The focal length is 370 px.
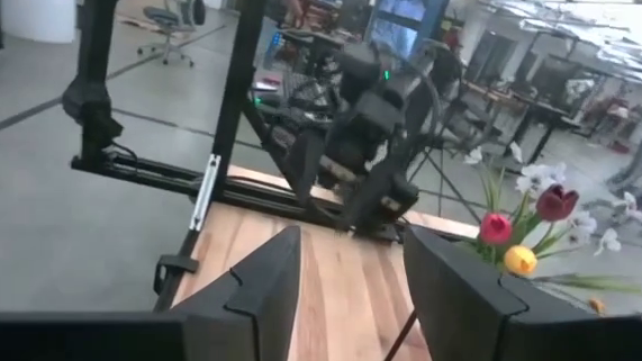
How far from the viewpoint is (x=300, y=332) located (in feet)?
1.796

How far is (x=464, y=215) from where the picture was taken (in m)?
3.287

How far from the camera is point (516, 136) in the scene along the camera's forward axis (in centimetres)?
493.2

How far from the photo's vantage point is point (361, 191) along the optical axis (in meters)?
0.396

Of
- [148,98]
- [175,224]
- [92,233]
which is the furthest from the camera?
[148,98]

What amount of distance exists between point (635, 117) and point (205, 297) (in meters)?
5.766

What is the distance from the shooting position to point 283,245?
0.089 meters

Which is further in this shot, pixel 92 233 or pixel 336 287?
pixel 92 233

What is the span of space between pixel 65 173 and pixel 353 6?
2.788m

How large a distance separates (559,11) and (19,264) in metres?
5.724

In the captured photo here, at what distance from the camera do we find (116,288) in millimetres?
1505

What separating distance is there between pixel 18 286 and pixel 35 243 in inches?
9.86

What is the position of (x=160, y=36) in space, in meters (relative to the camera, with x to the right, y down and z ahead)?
(-2.132, -1.909, 4.768)

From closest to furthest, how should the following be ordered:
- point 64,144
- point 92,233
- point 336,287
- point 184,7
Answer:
point 336,287 < point 92,233 < point 64,144 < point 184,7

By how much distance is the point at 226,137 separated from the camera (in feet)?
2.327

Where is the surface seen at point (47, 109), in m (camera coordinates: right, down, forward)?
(-1.991, -0.516, 2.610)

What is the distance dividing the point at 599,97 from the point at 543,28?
1088mm

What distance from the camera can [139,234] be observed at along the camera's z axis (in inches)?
71.44

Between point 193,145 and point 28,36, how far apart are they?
2.357 m

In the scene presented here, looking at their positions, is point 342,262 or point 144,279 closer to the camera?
point 342,262

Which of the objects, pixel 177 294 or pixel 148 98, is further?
pixel 148 98

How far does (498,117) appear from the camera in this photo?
4982 mm

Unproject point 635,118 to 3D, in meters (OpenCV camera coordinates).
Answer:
(3.770, -0.741, 4.346)
